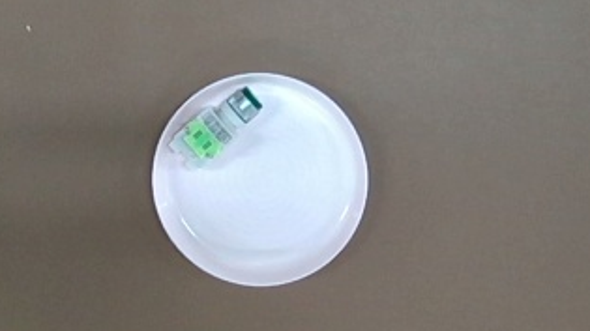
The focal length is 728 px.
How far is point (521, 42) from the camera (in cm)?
62.3
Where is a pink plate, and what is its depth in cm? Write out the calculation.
Pixel: (288, 208)
Endpoints: (184, 104), (337, 256)
Size in the image = √((337 − 184)² + (256 − 104)²) = 216 px
Actual size ≈ 18.5 cm
Distance = focal length × actual size / size in the image = 728 × 18.5 / 216 = 62.4 cm
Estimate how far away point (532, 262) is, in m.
0.641
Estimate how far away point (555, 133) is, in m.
0.630
